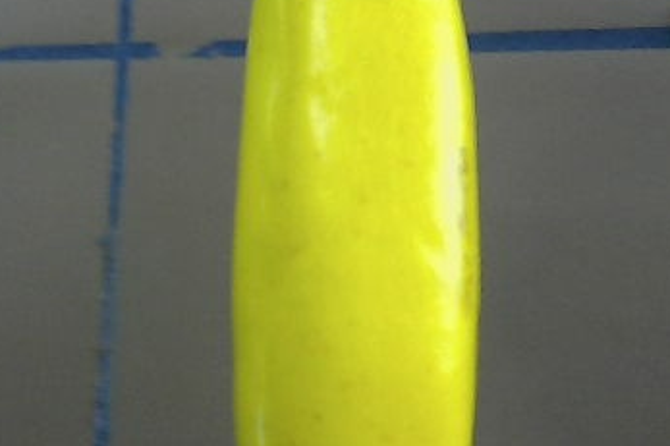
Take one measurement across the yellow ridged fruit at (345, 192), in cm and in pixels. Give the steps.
Real size ≈ 3.4 cm
Opposite edges: (238, 192), (475, 192)
Size in pixels = 475 − 238 = 237 px
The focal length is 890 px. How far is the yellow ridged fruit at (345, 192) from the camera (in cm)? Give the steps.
Depth = focal length × real size ÷ size in pixels = 890 × 3.4 ÷ 237 = 12.8 cm
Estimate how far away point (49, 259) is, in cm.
53.4
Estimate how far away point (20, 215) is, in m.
0.548
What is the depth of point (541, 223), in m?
0.416
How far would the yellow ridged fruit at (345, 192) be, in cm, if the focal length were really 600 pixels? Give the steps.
Depth = focal length × real size ÷ size in pixels = 600 × 3.4 ÷ 237 = 8.6 cm
